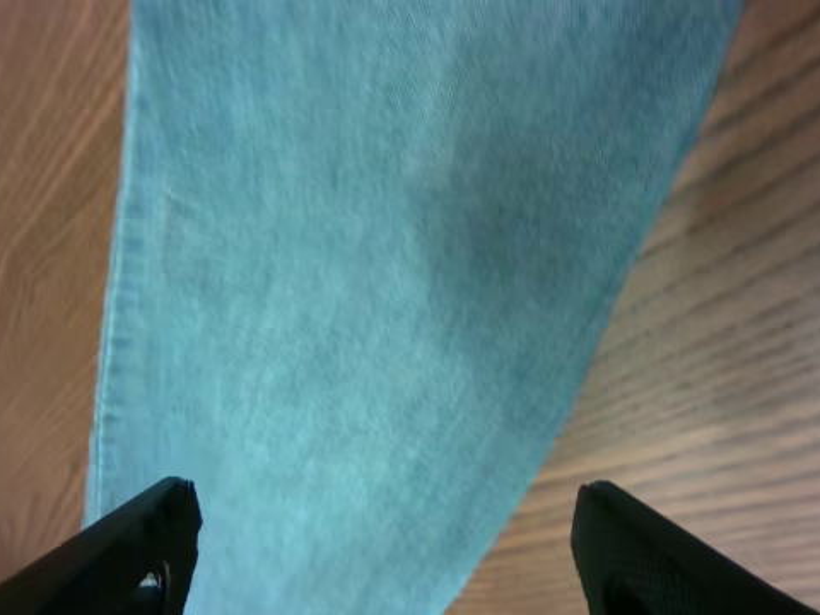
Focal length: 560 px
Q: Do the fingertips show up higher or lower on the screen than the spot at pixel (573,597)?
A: Higher.
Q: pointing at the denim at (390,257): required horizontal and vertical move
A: 0.1 centimetres to the right, 0.7 centimetres up.
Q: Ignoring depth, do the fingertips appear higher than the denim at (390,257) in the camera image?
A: No.
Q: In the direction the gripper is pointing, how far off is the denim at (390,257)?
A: 11.0 centimetres.
